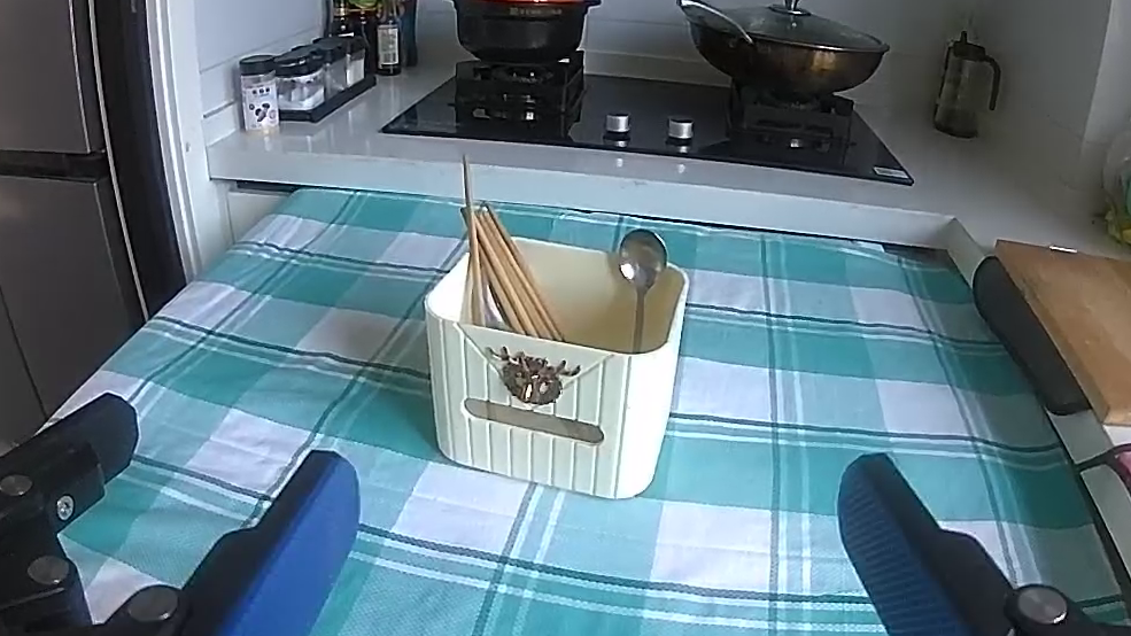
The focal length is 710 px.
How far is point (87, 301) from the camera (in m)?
0.996
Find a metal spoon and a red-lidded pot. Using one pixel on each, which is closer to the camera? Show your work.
Metal spoon: at (643, 251), depth: about 51.3 cm
Red-lidded pot: at (523, 18), depth: about 102.6 cm
Compare the depths: 51.3 < 102.6
Answer: metal spoon
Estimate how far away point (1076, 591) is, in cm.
37.6
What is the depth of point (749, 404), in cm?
57.5
